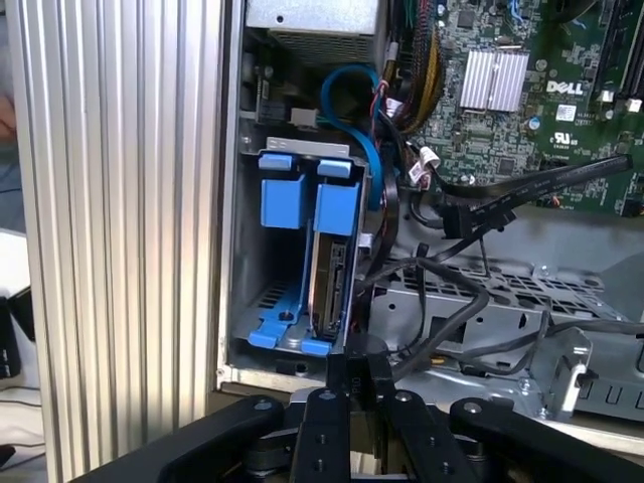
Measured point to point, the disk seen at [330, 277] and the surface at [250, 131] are 9.5 cm apart.
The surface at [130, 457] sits 8.4 cm from the camera.
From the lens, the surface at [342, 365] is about 14.5 cm away.
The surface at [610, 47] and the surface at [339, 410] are 32.5 cm apart.
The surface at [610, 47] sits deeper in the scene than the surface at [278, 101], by 6.0 cm.
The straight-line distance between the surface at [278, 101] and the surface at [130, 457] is 18.7 cm.
